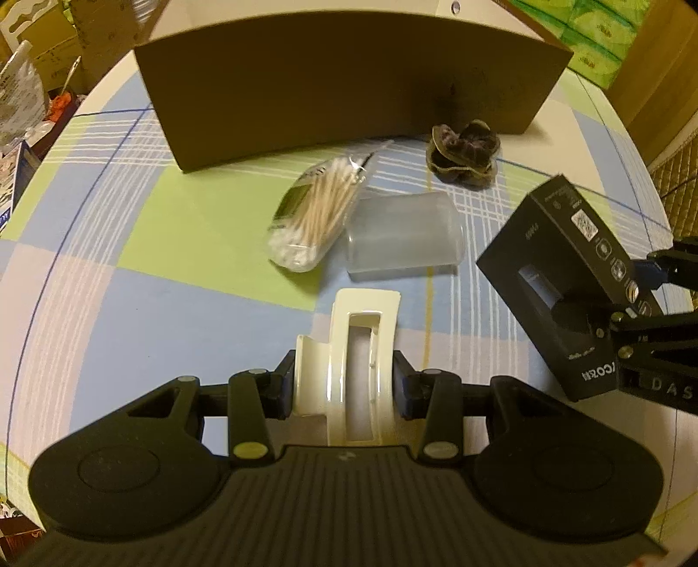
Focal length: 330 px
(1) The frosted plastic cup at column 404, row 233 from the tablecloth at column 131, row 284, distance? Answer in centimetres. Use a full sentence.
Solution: The actual distance between the frosted plastic cup at column 404, row 233 and the tablecloth at column 131, row 284 is close to 18.2 cm.
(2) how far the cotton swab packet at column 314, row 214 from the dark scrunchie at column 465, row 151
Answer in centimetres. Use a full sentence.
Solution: The 3D distance between the cotton swab packet at column 314, row 214 and the dark scrunchie at column 465, row 151 comes to 12.9 cm.
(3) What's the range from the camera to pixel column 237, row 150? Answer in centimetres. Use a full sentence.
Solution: The distance from the camera to pixel column 237, row 150 is 22.5 cm.
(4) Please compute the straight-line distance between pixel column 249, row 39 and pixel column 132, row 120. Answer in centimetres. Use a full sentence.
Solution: Measured point to point, pixel column 249, row 39 and pixel column 132, row 120 are 19.8 cm apart.
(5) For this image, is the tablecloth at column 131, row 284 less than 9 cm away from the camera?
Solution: no
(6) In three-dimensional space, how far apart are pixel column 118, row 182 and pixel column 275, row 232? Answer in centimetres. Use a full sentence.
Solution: Taking depth into account, pixel column 118, row 182 and pixel column 275, row 232 are 17.1 cm apart.
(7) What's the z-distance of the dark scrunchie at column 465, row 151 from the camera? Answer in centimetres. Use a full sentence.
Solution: The dark scrunchie at column 465, row 151 appears at a camera distance of 22.0 cm.
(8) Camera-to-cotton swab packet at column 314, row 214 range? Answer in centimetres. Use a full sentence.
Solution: The distance from the camera to the cotton swab packet at column 314, row 214 is 17.7 cm.
